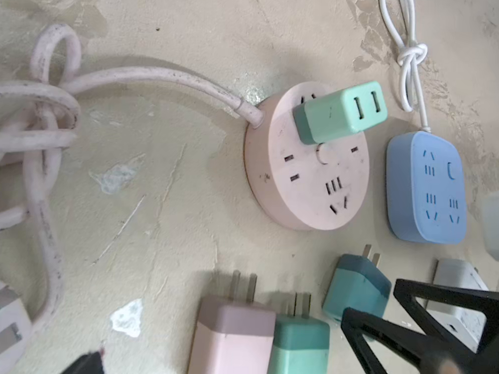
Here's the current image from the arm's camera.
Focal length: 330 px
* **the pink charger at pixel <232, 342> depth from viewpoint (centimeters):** 18.1
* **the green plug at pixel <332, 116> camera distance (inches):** 7.8
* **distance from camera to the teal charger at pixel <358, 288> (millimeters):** 243
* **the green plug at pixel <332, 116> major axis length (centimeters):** 5.7
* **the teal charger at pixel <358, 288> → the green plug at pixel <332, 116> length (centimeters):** 12.5
